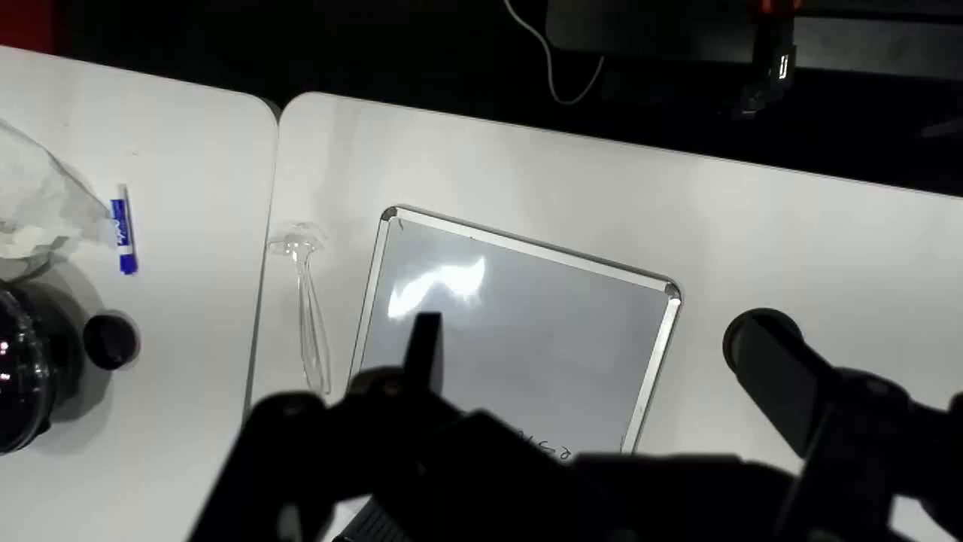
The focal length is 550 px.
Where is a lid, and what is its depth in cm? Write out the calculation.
Location: (25, 351)
Endpoints: (26, 299), (26, 444)
Size in pixels = 444 - 299 = 145 px
Real size ≈ 18.1 cm
Distance = focal length · real size / size in pixels = 550 · 18.1 / 145 = 68.7 cm
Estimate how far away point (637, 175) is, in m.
0.595
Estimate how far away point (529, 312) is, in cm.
64.2
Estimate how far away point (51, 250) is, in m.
0.740
